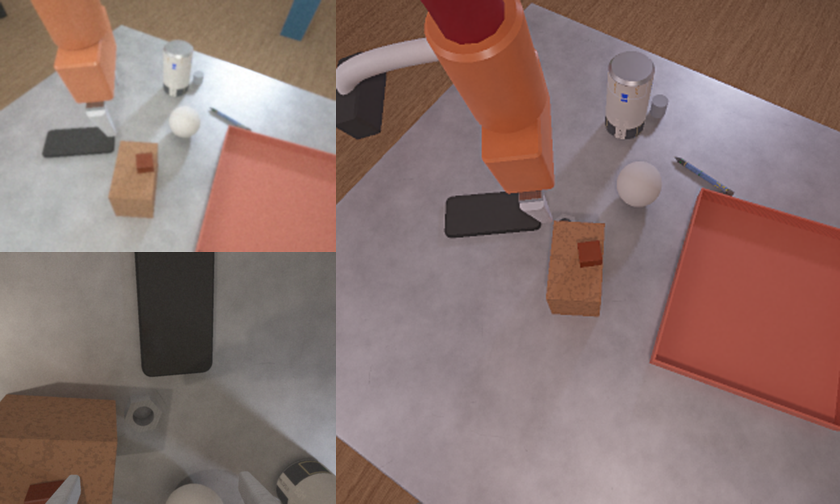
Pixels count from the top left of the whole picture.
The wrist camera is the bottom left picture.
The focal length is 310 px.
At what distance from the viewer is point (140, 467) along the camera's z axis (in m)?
0.336

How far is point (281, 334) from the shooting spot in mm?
316

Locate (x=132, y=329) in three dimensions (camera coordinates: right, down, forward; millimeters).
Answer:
(-33, -46, 287)

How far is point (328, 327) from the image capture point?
0.323 meters

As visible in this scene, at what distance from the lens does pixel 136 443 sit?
12.85 inches

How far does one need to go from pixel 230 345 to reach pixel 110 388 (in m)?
0.126

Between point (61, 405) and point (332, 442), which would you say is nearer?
point (61, 405)

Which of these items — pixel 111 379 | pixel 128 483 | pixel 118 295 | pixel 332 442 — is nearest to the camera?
pixel 118 295

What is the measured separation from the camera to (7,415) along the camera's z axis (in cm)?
24.4

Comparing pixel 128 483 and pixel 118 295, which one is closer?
pixel 118 295

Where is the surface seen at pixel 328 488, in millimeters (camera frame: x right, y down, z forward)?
(161, 111, 321)

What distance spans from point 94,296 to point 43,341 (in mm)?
62

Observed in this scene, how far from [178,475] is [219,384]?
114 millimetres

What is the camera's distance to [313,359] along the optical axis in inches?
13.03

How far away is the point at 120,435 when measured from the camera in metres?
0.320

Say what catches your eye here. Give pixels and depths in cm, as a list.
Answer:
- phone (175, 311): 28.1 cm
- box (44, 448): 22.0 cm

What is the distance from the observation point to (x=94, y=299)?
10.73 inches

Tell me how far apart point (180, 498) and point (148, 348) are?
6.07 inches
